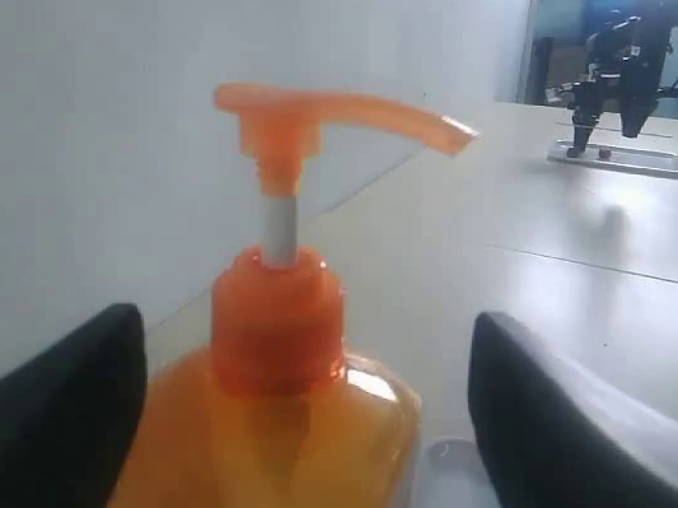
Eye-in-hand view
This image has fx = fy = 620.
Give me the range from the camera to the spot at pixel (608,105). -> about 120.7 centimeters
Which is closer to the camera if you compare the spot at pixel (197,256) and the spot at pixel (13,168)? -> the spot at pixel (13,168)
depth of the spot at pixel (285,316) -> about 15.0 centimeters
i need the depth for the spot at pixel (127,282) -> about 55.0 centimeters
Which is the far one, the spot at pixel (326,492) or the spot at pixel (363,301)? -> the spot at pixel (363,301)
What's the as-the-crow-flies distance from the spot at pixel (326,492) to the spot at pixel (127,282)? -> about 43.4 centimeters
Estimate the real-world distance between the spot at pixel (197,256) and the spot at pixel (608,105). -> about 91.7 centimeters
